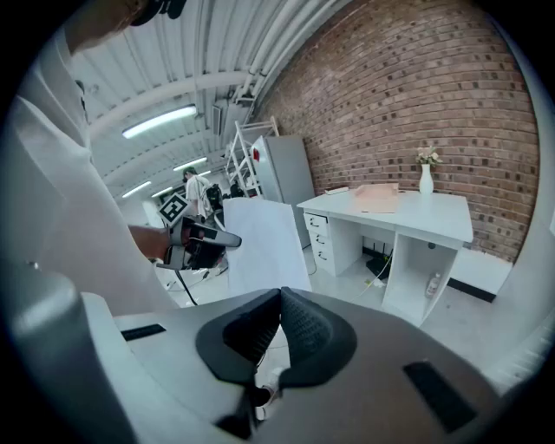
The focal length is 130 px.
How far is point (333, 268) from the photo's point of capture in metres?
1.333

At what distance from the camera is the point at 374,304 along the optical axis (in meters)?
0.892

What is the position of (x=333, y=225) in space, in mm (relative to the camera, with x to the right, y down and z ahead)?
(507, 39, 1147)

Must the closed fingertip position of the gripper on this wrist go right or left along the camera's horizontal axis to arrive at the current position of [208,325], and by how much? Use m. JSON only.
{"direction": "left", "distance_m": 0.027}

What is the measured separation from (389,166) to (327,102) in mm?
1014

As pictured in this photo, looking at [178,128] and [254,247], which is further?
[178,128]

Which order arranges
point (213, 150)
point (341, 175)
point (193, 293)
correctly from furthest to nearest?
point (213, 150) → point (193, 293) → point (341, 175)

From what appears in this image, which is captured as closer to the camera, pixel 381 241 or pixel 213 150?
pixel 381 241

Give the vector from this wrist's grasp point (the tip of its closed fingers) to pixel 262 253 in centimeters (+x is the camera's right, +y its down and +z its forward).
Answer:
(-3.2, 2.8, 21.1)

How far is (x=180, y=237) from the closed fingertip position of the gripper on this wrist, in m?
0.258

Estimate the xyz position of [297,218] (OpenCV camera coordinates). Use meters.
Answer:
(0.288, -0.026, 1.887)

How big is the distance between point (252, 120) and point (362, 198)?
3386mm

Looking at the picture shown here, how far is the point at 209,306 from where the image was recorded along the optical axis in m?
0.068

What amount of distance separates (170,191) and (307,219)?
243.01 inches

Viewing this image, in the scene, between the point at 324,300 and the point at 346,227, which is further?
the point at 346,227

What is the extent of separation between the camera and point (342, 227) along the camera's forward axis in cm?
121.8

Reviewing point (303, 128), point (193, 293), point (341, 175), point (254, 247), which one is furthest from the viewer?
point (193, 293)

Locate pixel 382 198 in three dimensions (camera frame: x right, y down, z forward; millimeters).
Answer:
(806, -174, 845)

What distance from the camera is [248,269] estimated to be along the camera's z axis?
0.305 metres

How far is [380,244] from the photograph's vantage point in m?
1.241

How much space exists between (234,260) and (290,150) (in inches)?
68.36

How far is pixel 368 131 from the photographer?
0.972 m

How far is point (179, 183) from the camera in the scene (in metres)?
4.829

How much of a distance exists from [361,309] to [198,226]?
330 mm

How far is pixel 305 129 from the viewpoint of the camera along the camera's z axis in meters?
1.658

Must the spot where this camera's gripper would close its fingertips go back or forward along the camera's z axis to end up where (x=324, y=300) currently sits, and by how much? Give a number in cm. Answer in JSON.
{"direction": "back", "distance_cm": 2.6}

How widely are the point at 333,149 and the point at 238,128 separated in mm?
1535
